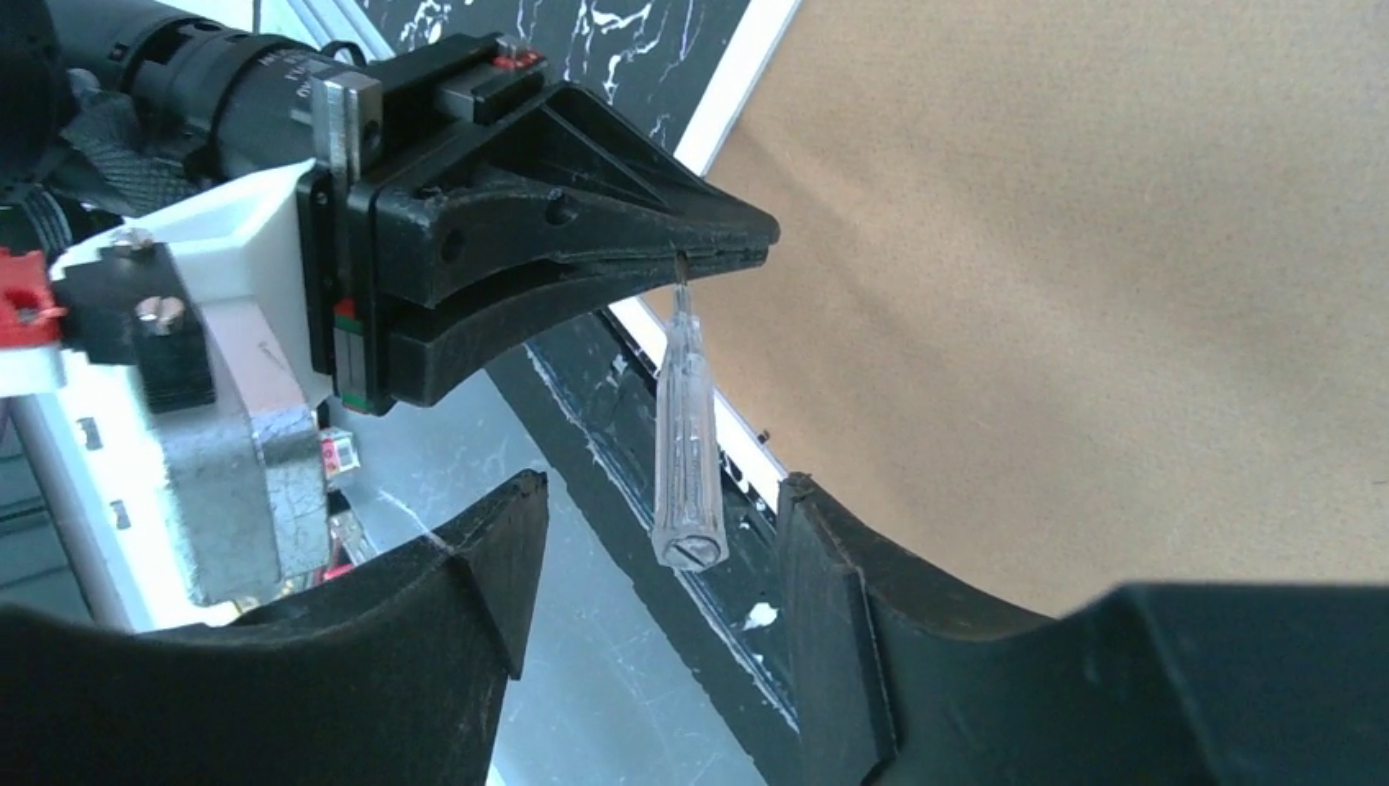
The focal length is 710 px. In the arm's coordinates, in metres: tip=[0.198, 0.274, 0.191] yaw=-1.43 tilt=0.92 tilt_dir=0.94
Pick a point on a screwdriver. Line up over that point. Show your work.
Screwdriver: pixel (687, 531)
Spot straight below the gripper: (963, 359)
Gap right in the picture ≈ 0.021 m (measured parallel to the ground, though from here the point appears left of the landing spot)
Gap up in the picture ≈ 0.002 m
Picture right, in the arm's axes = (cos(yaw), sin(yaw)) = (cos(-1.43), sin(-1.43)) = (0.140, -0.990)
Picture up, in the arm's axes = (-sin(yaw), cos(yaw)) = (0.990, 0.140)
Move = gap right × picture right + gap up × picture up = 0.021 × (0.140, -0.990) + 0.002 × (0.990, 0.140) = (0.005, -0.021) m
Target = tip + move = (0.198, 0.274) + (0.005, -0.021) = (0.203, 0.253) m
Length of the move = √(0.005² + (-0.021)²) = 0.022 m
Lined up before the move (within 0.02 m)? 0.022 ≥ 0.02, so no
